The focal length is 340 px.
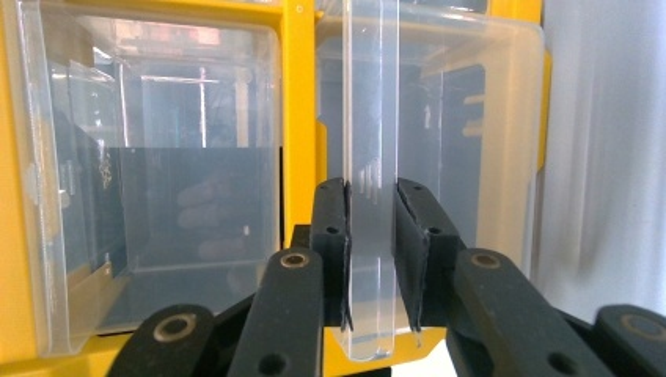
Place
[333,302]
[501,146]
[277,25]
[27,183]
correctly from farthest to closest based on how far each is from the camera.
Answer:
1. [501,146]
2. [277,25]
3. [27,183]
4. [333,302]

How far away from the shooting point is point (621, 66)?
12.6cm

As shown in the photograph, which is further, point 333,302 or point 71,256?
point 71,256

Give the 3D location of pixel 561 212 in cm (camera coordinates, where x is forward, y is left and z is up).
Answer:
(15.0, -10.1, -1.1)

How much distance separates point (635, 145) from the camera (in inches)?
4.80

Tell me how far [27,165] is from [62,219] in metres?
0.019

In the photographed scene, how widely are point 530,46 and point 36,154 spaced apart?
17.4 centimetres

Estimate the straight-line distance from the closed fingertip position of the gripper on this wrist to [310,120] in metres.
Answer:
0.041

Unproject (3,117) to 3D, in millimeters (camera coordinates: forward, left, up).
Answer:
(102, 99, 22)

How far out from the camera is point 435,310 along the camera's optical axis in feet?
0.247

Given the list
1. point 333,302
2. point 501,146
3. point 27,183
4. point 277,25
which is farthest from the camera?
point 501,146

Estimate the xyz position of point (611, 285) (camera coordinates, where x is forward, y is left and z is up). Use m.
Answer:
(0.131, -0.108, -0.038)

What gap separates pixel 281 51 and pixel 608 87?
126mm

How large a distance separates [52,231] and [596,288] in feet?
0.658

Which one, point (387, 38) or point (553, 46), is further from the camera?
point (553, 46)

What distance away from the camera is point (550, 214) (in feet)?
0.511

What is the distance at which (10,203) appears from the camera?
0.105 metres

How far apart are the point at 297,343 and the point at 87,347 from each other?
109 mm

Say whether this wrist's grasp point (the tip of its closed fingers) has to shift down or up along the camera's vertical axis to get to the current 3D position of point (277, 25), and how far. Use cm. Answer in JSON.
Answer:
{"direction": "up", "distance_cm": 6.9}

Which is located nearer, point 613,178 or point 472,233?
point 613,178

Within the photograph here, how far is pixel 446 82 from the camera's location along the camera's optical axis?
0.146 meters

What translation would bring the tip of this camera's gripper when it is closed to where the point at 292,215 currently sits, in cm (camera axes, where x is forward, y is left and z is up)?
(1.9, 2.5, -0.3)

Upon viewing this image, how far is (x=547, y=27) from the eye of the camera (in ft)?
0.502

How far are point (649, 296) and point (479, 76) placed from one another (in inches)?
3.99

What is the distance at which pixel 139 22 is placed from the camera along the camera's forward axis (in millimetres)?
120

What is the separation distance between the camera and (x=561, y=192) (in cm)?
15.0

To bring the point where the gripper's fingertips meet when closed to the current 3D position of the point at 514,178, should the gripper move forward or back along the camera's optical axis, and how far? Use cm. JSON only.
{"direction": "forward", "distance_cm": 3.7}
